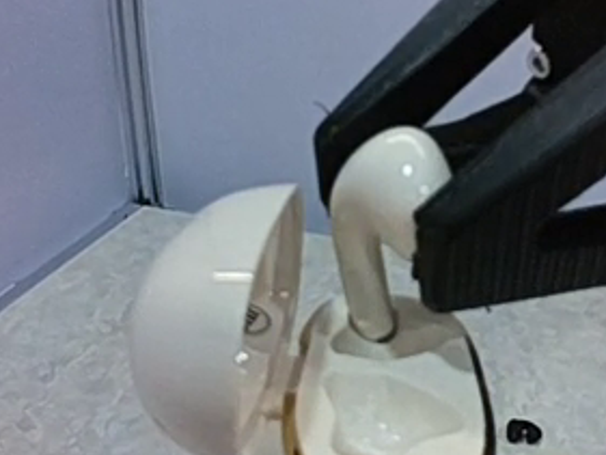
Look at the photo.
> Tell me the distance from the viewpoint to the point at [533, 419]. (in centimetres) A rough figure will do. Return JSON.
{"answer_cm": 53}
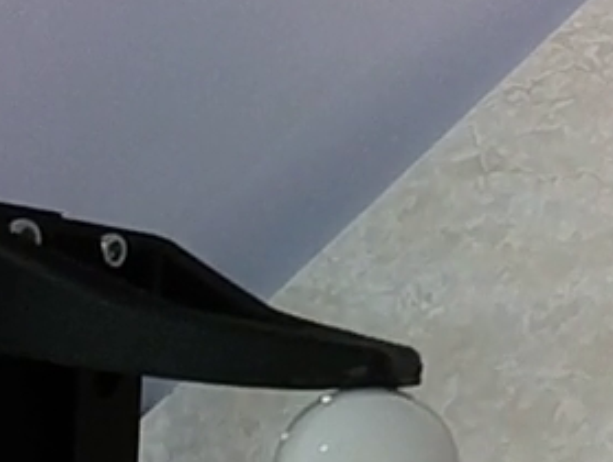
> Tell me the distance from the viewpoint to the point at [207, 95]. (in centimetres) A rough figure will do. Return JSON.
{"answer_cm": 63}
